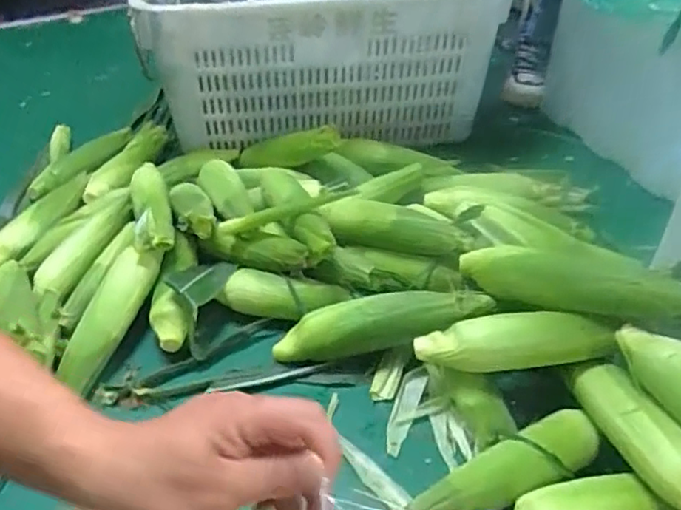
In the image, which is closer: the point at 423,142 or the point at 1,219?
the point at 1,219

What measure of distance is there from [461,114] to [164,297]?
605 millimetres

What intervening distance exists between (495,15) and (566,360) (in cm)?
55.6

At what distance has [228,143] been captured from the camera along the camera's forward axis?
39.67 inches

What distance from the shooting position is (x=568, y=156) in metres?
1.076

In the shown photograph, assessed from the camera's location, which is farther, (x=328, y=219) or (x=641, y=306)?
(x=328, y=219)

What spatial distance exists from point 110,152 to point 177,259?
35.0 cm

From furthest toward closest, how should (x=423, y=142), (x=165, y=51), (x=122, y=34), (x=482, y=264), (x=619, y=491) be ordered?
(x=122, y=34) → (x=423, y=142) → (x=165, y=51) → (x=482, y=264) → (x=619, y=491)

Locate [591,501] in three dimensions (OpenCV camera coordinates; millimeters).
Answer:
(214, 211, 541)

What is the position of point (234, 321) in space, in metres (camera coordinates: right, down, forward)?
(-0.138, 0.086, 0.768)

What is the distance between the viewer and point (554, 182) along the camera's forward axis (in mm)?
969

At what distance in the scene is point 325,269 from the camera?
76.6cm

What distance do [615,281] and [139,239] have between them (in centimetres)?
54.6

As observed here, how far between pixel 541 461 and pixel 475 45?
0.641 meters

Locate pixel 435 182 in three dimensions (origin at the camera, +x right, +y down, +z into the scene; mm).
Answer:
(145, -114, 925)

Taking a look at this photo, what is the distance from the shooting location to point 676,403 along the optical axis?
54.8cm

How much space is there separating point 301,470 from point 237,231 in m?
0.502

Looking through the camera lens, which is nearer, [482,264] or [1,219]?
[482,264]

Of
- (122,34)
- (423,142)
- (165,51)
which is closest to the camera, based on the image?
(165,51)

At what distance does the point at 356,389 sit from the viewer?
696mm

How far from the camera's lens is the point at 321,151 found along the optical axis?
0.935m

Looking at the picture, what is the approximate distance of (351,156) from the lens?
997mm

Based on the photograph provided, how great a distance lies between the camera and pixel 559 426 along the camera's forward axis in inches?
23.95
